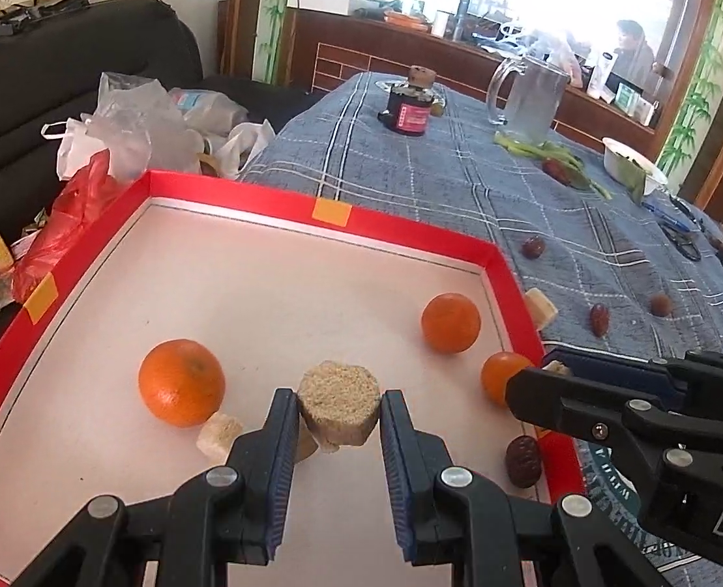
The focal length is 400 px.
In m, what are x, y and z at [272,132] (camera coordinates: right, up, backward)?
(-0.213, 0.392, -0.905)

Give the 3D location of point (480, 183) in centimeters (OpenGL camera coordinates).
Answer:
(13.4, 12.3, -42.6)

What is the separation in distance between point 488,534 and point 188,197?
27.1 cm

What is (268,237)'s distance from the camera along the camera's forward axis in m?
0.26

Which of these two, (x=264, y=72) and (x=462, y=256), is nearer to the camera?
(x=462, y=256)

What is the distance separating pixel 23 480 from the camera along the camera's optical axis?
104 mm

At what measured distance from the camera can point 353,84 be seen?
0.61 meters

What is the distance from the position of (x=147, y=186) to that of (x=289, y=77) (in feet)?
4.00

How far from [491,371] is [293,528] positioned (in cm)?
12.6

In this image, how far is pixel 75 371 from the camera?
149 millimetres

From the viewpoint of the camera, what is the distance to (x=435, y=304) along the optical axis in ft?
0.71

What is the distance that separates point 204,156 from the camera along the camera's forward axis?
2.658 ft

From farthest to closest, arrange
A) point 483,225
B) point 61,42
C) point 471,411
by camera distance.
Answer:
point 61,42
point 483,225
point 471,411

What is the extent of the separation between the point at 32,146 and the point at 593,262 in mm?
1040

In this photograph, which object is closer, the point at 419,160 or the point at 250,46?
the point at 419,160

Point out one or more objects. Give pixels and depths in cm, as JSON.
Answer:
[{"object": "shallow red-rimmed tray", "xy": [411, 230], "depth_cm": 28.0}, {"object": "small tan cube", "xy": [219, 435], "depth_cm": 12.9}, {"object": "dark red date", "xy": [523, 460], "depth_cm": 17.0}]

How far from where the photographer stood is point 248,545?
63mm

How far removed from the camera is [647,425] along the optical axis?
3.11 inches
